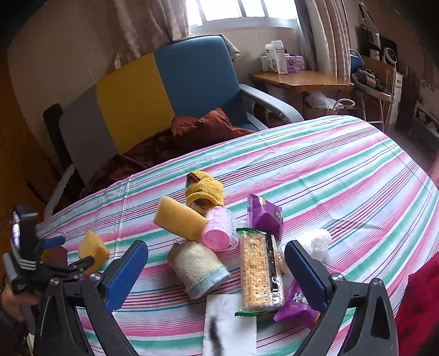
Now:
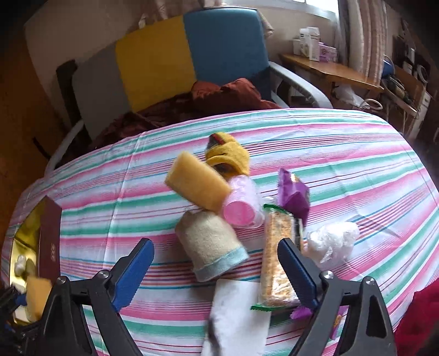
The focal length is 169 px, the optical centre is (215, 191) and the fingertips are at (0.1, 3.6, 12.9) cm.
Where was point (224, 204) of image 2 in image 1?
[202, 233]
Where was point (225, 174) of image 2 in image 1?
[204, 207]
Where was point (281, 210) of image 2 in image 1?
[253, 230]
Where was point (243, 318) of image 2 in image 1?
[233, 326]
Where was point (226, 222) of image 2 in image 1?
[207, 248]
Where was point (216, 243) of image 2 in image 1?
[199, 266]
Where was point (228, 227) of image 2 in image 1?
[209, 252]
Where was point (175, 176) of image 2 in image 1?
[160, 216]
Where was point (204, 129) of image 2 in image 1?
[184, 167]
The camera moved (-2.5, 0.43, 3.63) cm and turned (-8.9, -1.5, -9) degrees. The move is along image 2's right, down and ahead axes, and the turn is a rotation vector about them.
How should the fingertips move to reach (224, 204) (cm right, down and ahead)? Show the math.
Match in image 1: (202, 233)
Lens distortion: small
Corrected for the turn = (202, 233) rotated by (8.9, 1.5, 9) degrees = (202, 204)
Parallax in x = 202 - 224 = -22 px
Pixels from centre = 202 - 215 = -13 px
Depth = (focal length · move right - pixels from centre · move ahead) / parallax = (169 · (-2.5) - (-13) · 3.63) / (-22) = (-422.5 - (-47.19)) / (-22) = -375.31 / (-22) = 17.1 cm
Right of the camera = (x - centre x) · depth / focal length = (224 - 215) · 17.1 / 169 = 0.9 cm
Down from the camera = (y - centre y) · depth / focal length = (204 - 191) · 17.1 / 169 = 1.3 cm
From the fingertips = (right, down, depth) - fingertips = (0.9, 1.3, 17.1) - (0.1, 3.6, 12.9) = (0.8, -2.3, 4.2) cm
Between the fingers? no
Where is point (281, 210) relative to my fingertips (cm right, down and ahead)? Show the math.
Match in image 1: (253, 230)
Lens distortion: too large to triangulate
Estimated depth ≈ 17.0 cm
Right of the camera ≈ 7.0 cm
Down from the camera ≈ 2.0 cm
From the fingertips = (right, down, depth) - fingertips = (7.0, 2.0, 17.0) - (0.1, 3.6, 12.9) = (6.9, -1.6, 4.1) cm
Between the fingers? no
